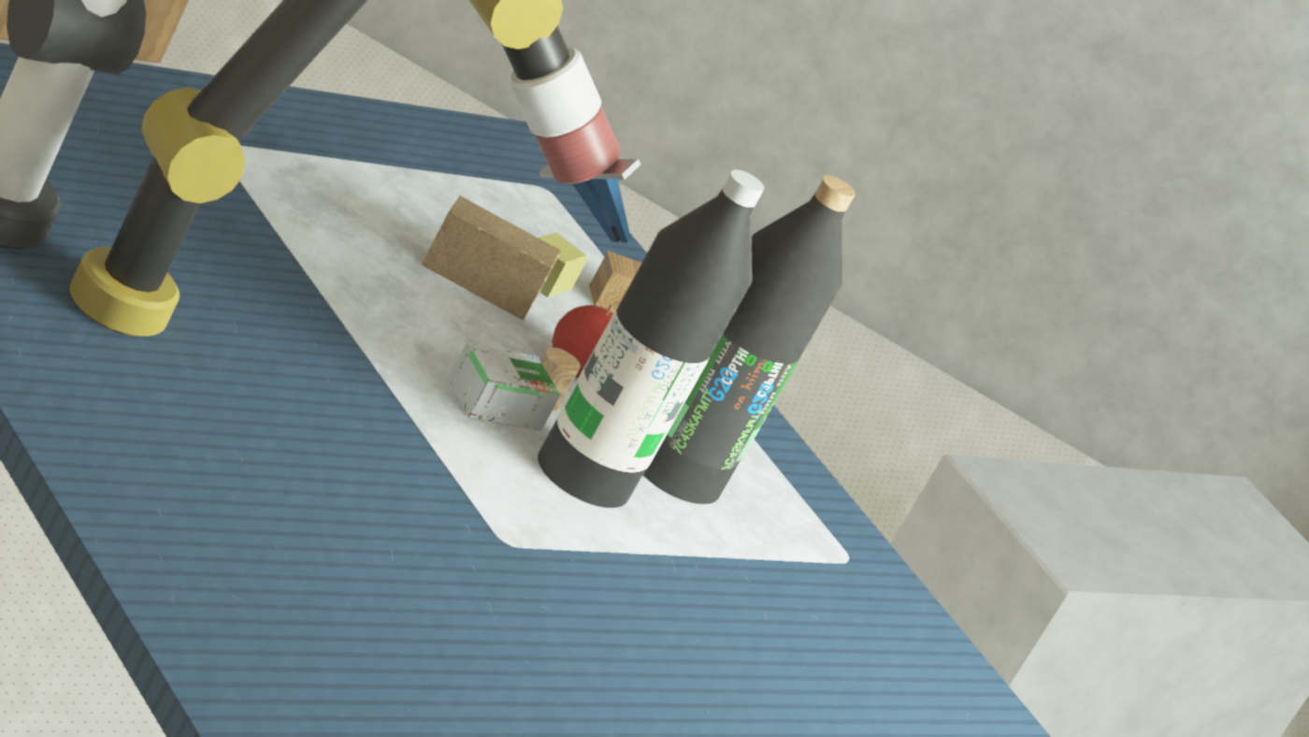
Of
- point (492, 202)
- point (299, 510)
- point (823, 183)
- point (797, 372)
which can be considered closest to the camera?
point (299, 510)

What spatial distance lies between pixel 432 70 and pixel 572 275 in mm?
2694

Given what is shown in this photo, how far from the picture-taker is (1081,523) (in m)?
4.248

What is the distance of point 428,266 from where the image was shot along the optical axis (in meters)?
3.188

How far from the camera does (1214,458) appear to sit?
5.797 m

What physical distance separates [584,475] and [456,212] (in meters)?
0.342

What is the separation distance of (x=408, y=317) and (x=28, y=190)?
386 millimetres

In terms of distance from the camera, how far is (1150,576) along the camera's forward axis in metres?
4.212

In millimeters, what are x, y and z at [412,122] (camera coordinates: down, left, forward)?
(-242, 238, 3443)

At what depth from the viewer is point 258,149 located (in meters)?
3.233

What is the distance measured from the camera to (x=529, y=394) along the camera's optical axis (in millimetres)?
2998

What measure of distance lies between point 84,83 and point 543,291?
57.8cm

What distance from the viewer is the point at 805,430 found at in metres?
5.432

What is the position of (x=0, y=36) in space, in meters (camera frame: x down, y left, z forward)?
(-0.501, 0.985, 5.262)

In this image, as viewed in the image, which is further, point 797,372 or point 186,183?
point 797,372

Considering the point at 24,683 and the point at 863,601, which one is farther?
the point at 24,683

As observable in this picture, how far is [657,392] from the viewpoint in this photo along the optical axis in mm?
2911
